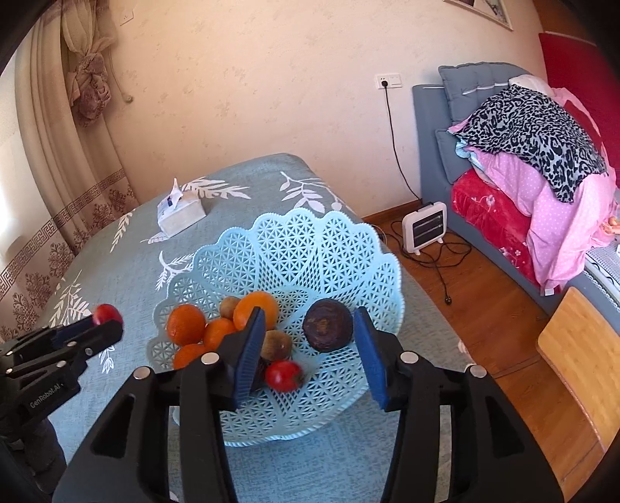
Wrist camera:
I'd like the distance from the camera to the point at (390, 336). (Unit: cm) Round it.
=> About 9 cm.
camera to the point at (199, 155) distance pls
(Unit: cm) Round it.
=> About 105 cm.
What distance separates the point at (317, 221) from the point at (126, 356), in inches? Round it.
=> About 11 in.
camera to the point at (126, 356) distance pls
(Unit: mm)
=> About 211 mm.
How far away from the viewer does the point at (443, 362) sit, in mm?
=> About 138 mm.
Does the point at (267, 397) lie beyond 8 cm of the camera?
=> Yes.
